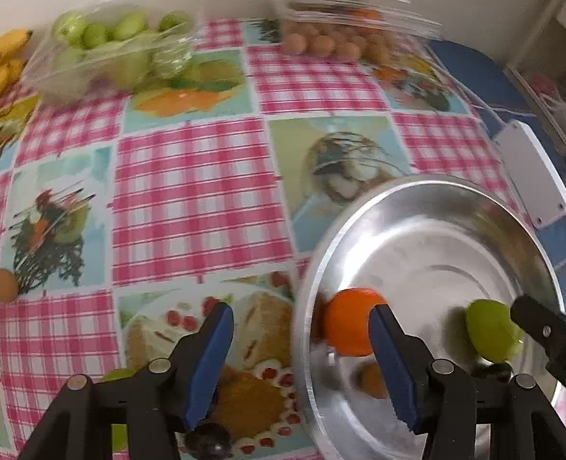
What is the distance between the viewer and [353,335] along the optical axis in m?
0.15

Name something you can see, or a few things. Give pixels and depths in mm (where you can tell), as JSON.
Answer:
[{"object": "brown longan", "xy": [4, 285]}, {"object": "green fruit", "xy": [119, 373]}, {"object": "dark plum", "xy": [209, 441], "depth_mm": 123}, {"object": "steel bowl", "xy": [438, 182], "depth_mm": 190}]

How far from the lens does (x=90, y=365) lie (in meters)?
0.15

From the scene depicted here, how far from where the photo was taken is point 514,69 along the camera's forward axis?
14.95 inches

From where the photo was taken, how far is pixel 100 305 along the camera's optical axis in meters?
0.16

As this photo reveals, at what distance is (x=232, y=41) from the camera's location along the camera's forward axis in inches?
11.20

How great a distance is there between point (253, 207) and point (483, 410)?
0.579ft

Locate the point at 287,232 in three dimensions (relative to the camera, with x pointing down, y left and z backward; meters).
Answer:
(0.002, -0.003, -0.198)

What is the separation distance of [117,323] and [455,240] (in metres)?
0.25

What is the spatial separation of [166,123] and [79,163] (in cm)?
8.3

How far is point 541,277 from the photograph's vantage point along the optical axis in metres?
0.18

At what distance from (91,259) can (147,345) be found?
0.07 metres

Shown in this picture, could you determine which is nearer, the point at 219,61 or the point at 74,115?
the point at 74,115

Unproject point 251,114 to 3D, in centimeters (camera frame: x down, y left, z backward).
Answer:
(-9.5, 2.7, -23.3)

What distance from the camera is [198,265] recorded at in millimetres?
182

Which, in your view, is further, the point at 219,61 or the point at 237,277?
the point at 219,61

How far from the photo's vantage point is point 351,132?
239mm

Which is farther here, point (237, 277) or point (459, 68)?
point (459, 68)
